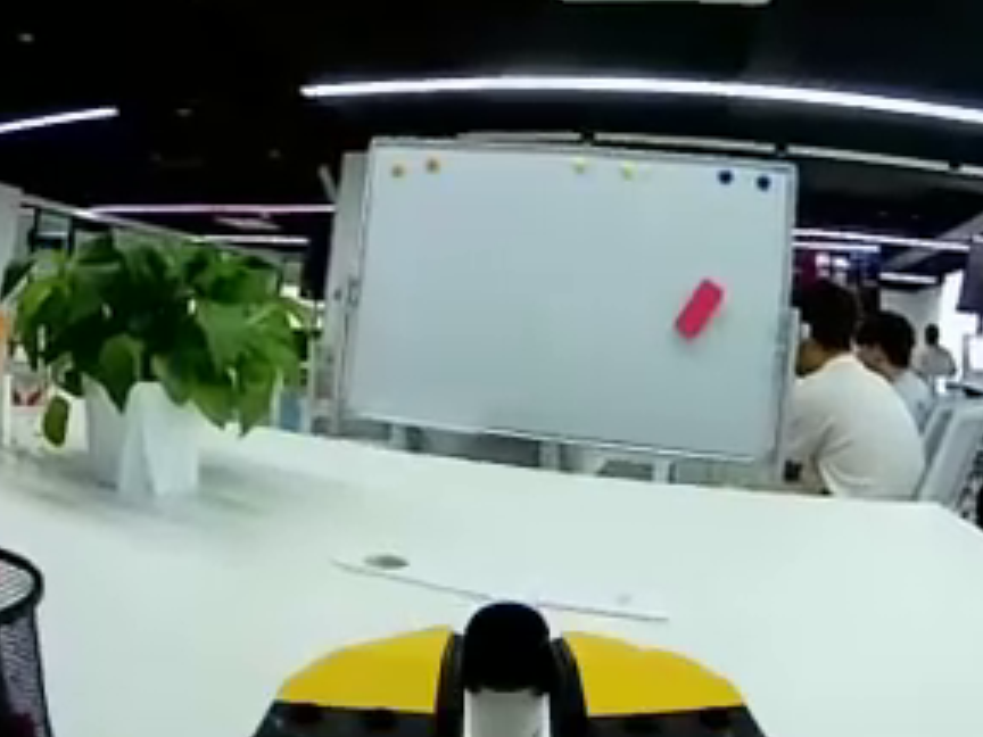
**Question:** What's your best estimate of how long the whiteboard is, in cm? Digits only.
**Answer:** 88.8

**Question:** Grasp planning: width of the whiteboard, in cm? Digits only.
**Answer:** 58.1

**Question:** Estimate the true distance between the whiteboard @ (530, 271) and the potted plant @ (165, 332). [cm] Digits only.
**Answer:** 87.3

